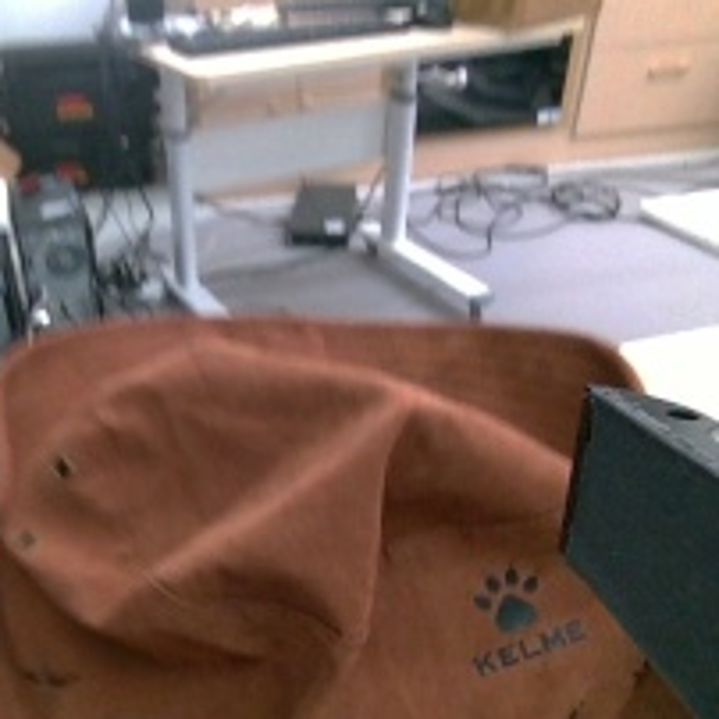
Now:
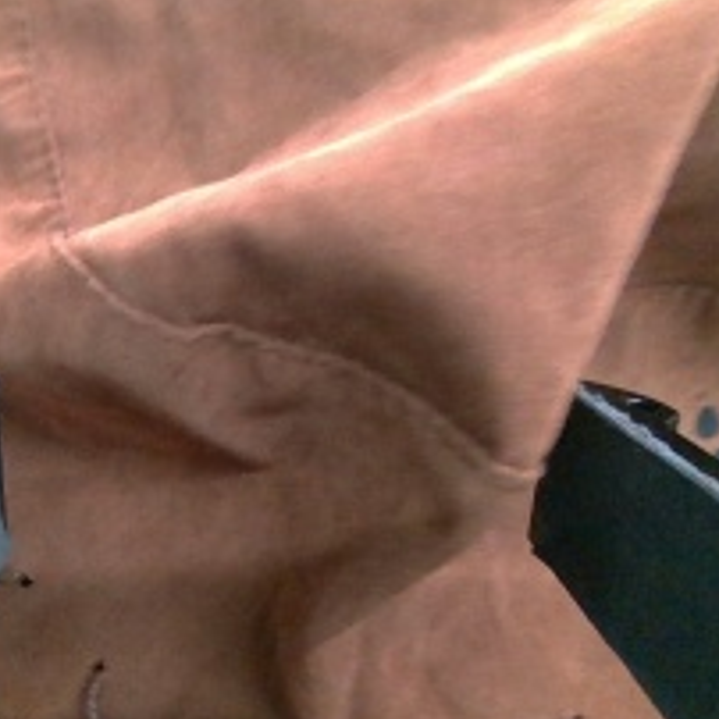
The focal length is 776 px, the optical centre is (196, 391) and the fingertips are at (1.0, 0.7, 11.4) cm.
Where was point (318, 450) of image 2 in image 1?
[282, 645]
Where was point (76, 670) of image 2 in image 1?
out of view
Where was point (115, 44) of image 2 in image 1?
[150, 461]
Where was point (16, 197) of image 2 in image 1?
[116, 543]
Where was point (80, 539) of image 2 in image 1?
[185, 718]
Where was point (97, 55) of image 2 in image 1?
[143, 467]
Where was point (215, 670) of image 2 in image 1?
out of view
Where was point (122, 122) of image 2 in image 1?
[160, 496]
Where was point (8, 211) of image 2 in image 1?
[115, 552]
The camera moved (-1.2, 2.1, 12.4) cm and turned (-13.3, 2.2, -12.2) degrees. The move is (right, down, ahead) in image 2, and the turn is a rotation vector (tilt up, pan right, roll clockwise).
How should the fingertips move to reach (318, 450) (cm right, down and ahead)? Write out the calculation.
Same point in image 1: (282, 645)
Lens distortion: small
With the camera's turn undone = (282, 645) rotated by (13.3, -2.2, 12.2) degrees = (214, 466)
Parallax in x = 214 - 318 = -104 px
Pixels from centre = 214 - 196 = 18 px
Depth = (focal length · move right - pixels from centre · move ahead) / parallax = (776 · (-1.2) - 18 · 12.4) / (-104) = (-931.2 - 223.2) / (-104) = -1154.4 / (-104) = 11.1 cm
Right of the camera = (x - centre x) · depth / focal length = (318 - 196) · 11.1 / 776 = 1.7 cm
Down from the camera = (y - centre y) · depth / focal length = (450 - 391) · 11.1 / 776 = 0.8 cm
Offset = (right, down, depth) - fingertips = (1.7, 0.8, 11.1) - (1.0, 0.7, 11.4) = (0.7, 0.1, -0.3) cm
Between the fingers? yes
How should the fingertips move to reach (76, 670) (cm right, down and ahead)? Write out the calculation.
Same point in image 1: out of view, so can't triangulate
Estimated depth ≈ 12.3 cm
Right of the camera = (x - centre x) · depth / focal length = (76 - 196) · 12.3 / 776 = -1.9 cm
Down from the camera = (y - centre y) · depth / focal length = (670 - 391) · 12.3 / 776 = 4.4 cm
Offset = (right, down, depth) - fingertips = (-1.9, 4.4, 12.3) - (1.0, 0.7, 11.4) = (-2.9, 3.7, 0.9) cm
Between the fingers? no
